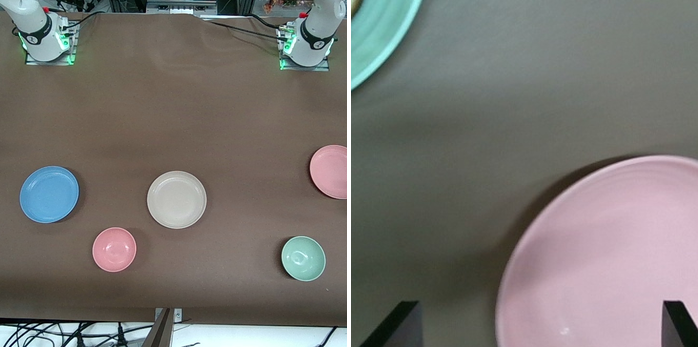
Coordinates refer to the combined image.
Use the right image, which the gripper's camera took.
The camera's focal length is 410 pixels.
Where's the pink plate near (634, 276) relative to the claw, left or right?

right

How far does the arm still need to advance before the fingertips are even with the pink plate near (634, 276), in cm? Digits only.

13.0

